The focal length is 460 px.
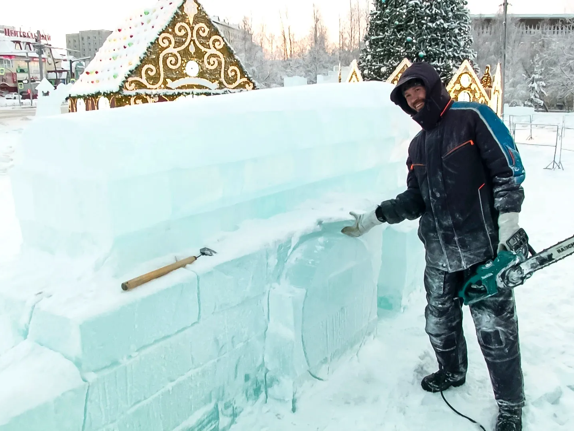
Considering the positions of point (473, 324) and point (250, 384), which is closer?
point (250, 384)

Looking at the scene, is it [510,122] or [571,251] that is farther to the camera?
[510,122]

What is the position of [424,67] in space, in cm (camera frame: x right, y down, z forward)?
(63, -68, 210)

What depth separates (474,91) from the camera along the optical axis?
9.59m

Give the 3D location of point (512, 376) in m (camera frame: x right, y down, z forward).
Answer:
(1.03, 0.74, 2.07)

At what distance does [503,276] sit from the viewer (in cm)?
196

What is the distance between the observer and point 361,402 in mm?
2307

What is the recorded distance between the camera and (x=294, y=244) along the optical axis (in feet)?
7.76

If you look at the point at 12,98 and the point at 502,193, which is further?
the point at 12,98

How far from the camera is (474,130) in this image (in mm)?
2027

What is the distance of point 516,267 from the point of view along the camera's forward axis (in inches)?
76.0

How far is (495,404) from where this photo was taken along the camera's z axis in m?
2.25

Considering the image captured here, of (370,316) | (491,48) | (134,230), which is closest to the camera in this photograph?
(134,230)

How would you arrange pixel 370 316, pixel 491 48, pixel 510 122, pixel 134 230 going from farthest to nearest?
pixel 491 48 > pixel 510 122 > pixel 370 316 > pixel 134 230

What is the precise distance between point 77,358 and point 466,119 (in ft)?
5.95

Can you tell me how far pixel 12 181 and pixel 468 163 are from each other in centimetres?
203

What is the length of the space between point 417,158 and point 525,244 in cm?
63

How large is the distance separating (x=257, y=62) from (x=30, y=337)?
3307 cm

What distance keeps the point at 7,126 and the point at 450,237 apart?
788 inches

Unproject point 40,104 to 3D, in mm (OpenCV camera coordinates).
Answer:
(-7522, -3390, 14729)

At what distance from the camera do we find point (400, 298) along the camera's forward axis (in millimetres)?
3159

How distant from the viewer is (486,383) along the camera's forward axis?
2431 mm

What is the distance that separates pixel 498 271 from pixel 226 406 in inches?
53.5
